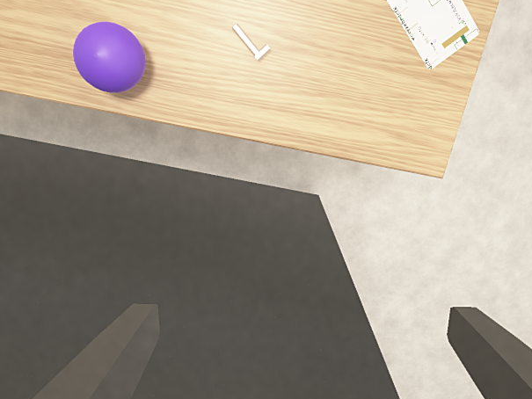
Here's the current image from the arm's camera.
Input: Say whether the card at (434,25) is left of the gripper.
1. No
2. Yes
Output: 1.
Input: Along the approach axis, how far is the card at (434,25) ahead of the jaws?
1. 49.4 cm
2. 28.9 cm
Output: 2.
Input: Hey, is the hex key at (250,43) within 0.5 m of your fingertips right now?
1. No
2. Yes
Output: 2.
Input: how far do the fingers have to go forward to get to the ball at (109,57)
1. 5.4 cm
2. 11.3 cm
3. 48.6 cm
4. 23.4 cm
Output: 4.
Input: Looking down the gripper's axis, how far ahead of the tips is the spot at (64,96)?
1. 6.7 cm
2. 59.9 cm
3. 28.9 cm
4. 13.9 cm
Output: 3.
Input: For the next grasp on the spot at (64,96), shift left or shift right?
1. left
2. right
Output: 1.
